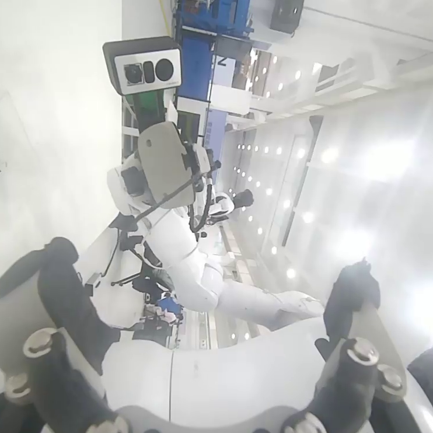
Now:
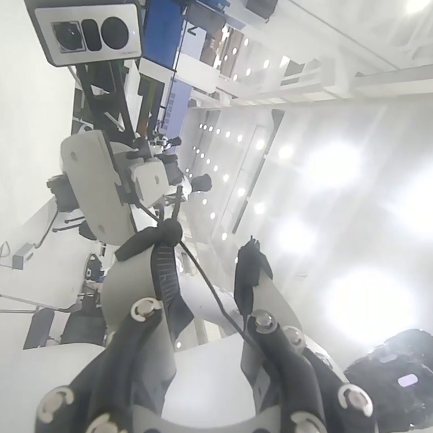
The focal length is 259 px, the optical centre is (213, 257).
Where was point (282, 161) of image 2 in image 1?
[327, 166]
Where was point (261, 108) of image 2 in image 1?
[297, 118]
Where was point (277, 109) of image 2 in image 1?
[315, 115]
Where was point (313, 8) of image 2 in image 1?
[340, 10]
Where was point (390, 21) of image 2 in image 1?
[430, 0]
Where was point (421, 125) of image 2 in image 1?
out of view
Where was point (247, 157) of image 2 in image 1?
[289, 168]
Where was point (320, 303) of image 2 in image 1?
[391, 311]
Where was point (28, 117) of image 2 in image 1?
[88, 158]
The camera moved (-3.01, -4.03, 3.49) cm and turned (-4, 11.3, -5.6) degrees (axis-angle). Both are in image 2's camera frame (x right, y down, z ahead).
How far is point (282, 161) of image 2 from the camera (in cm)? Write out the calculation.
Same point in image 1: (327, 166)
Lens distortion: small
With the camera's turn undone = (327, 166) rotated by (4, -11.3, 5.6) degrees = (281, 161)
Parallax in x = 281 - 282 = -1 px, too small to triangulate
Depth by eye ≈ 608.2 cm
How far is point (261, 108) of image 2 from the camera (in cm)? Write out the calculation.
Same point in image 1: (297, 118)
Lens distortion: small
With the camera's turn undone = (297, 118) rotated by (4, -11.3, 5.6) degrees = (259, 108)
Parallax in x = 259 - 261 = -2 px, too small to triangulate
Depth by eye ≈ 643.2 cm
